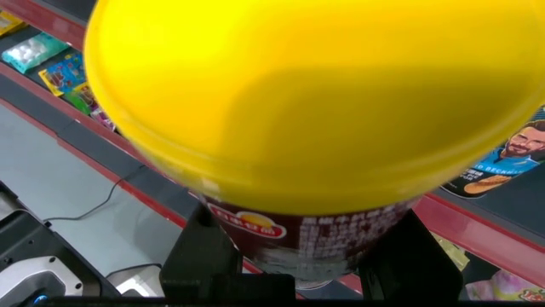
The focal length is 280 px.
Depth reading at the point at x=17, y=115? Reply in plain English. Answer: Roughly 1.40 m.
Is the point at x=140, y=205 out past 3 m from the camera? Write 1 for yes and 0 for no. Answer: 0
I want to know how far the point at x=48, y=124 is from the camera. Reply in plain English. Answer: It's 1.28 m away.
